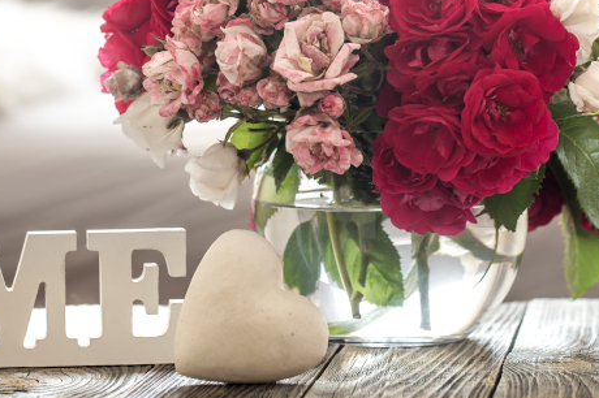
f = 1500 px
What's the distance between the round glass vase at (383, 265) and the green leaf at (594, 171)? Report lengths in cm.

Approximately 13.9 cm.

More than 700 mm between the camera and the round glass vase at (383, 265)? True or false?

True.

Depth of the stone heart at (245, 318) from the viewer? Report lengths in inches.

Maybe 33.6 in.

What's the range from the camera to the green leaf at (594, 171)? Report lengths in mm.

I'd estimate 874 mm.

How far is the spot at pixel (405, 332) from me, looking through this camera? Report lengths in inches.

I'd estimate 36.9 in.

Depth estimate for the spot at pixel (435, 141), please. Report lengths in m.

Approximately 0.818 m.

